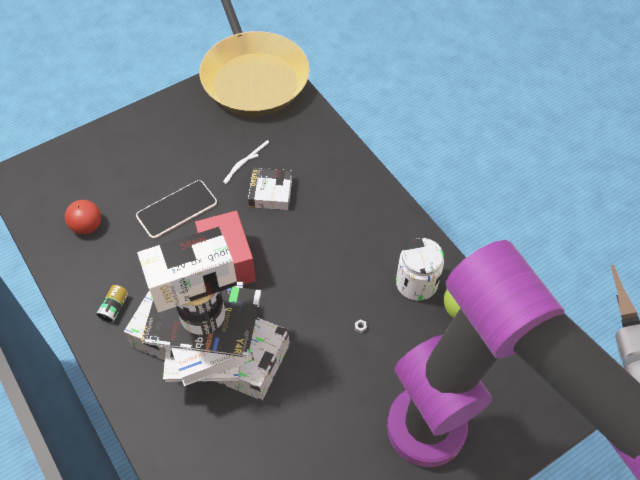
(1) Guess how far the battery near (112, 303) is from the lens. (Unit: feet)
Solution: ~4 feet
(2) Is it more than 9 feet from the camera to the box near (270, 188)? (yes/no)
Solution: no
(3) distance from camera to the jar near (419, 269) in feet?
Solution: ~4 feet
